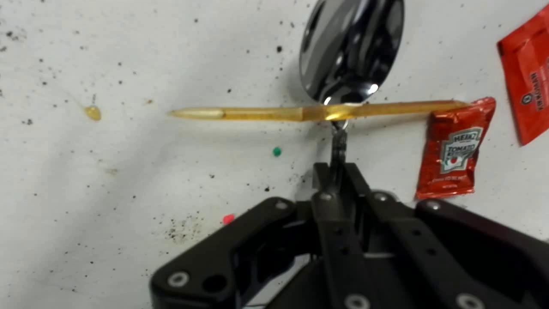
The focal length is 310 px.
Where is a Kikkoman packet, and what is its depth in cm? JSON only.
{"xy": [527, 81], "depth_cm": 19.0}
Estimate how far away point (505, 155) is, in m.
0.218
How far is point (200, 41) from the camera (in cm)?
13.4
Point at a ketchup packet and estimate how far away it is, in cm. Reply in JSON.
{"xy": [450, 171], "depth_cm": 20.2}
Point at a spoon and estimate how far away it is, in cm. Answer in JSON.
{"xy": [351, 47], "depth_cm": 12.7}
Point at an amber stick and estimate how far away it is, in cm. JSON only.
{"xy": [261, 114], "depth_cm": 15.0}
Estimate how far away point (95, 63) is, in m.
0.128
